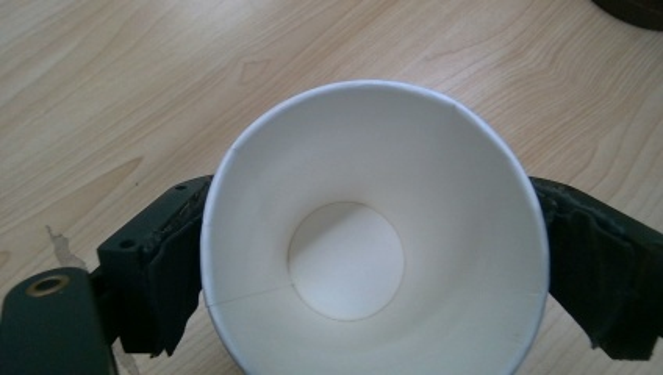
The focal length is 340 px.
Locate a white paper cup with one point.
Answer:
(372,235)

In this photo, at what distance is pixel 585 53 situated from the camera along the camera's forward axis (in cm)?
19.3

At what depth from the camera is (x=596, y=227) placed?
67 mm

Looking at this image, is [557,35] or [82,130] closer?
[82,130]

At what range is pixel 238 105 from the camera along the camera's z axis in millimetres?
179

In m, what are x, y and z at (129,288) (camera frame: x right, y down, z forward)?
(-0.037, 0.018, 0.062)

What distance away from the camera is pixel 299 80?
18.4 cm

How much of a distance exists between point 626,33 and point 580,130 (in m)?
0.074

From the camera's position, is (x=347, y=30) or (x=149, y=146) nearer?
(x=149, y=146)

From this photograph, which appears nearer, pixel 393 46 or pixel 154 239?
pixel 154 239

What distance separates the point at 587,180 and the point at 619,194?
0.017m

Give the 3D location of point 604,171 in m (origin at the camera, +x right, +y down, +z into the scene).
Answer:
(0.141, -0.009, 0.174)

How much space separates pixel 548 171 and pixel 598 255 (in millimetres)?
122

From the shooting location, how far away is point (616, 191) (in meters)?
0.171

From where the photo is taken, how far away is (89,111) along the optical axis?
0.577 ft

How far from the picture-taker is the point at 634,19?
0.195 metres

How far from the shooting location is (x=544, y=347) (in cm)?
15.0
